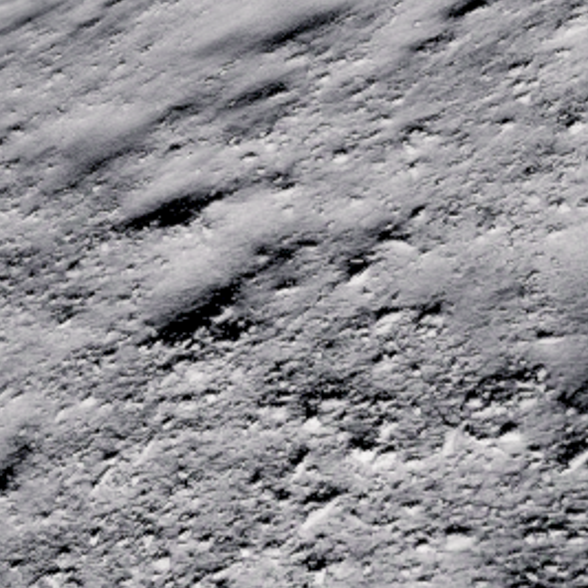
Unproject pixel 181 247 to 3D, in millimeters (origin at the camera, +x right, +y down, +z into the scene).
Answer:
(-678, -243, 4276)

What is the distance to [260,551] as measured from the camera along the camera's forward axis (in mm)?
2634

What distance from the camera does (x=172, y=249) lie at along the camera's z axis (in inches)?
169

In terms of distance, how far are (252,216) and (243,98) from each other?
1416mm

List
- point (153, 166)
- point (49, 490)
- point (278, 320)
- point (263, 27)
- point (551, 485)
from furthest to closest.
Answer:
point (263, 27)
point (153, 166)
point (278, 320)
point (49, 490)
point (551, 485)

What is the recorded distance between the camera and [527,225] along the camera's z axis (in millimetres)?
3486

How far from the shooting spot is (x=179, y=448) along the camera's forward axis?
315cm

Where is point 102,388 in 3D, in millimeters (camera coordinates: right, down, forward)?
(-1012, 509, 3612)

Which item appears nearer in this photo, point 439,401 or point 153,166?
point 439,401

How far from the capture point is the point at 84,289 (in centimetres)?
431

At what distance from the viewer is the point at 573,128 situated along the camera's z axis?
12.7 ft

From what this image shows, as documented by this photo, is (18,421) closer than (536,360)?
No

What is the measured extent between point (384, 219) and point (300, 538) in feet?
6.03

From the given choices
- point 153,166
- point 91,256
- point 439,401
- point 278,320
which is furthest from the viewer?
point 153,166

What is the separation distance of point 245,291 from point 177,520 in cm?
136

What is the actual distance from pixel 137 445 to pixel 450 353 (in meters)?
1.49

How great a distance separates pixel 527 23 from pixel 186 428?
3.19 meters

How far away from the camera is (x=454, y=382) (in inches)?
116

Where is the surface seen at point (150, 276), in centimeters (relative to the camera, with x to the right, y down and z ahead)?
(-85, -8, 417)

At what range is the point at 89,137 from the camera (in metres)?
5.77

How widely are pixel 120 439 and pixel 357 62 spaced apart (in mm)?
3085

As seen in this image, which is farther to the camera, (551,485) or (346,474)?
(346,474)

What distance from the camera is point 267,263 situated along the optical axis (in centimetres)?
391
